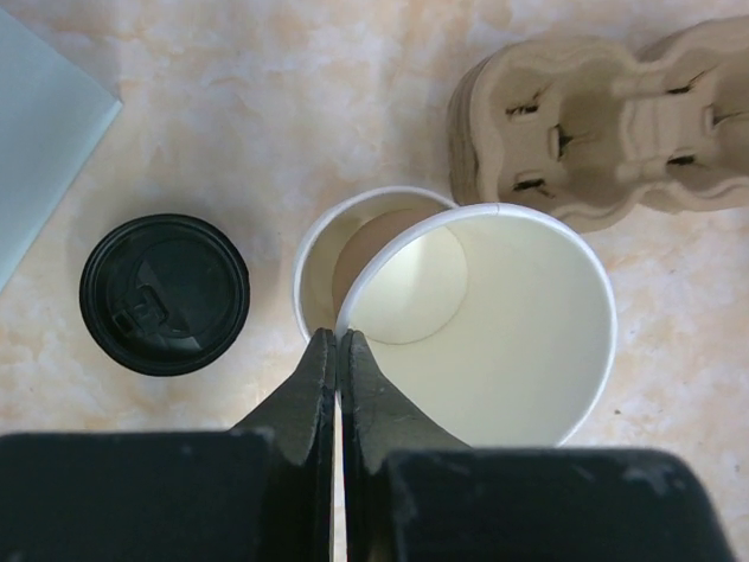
Query: What's the grasp width for the black lid? Reply in plain English.
Result: About 9.2 cm.
Query: Camera distance of the black lid? Reply in plain English.
Result: The black lid sits about 30.1 cm away.
